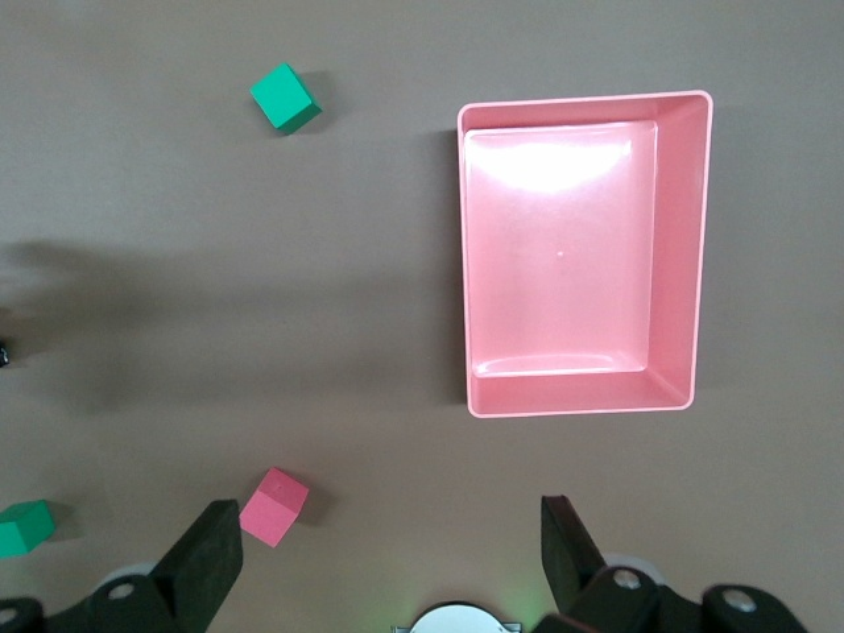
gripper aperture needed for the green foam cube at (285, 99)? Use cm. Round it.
5cm.
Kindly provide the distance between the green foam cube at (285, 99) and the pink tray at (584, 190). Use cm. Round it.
35cm.
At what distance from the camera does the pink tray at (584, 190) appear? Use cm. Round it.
59cm.
